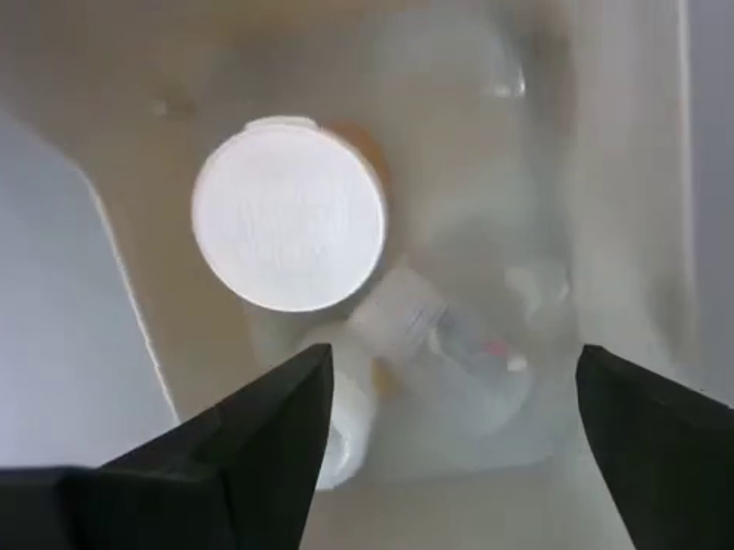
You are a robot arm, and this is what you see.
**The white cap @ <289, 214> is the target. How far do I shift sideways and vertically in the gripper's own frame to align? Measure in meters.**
It's 0.040 m left and 0.029 m up in the gripper's frame.

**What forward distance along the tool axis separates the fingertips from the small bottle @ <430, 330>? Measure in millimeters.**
That'd be 83 mm.

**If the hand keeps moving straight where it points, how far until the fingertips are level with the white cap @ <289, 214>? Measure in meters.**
0.023 m.

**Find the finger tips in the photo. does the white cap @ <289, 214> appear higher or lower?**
The white cap @ <289, 214> is higher in the photo.

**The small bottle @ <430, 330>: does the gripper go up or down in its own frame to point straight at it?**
It's down.

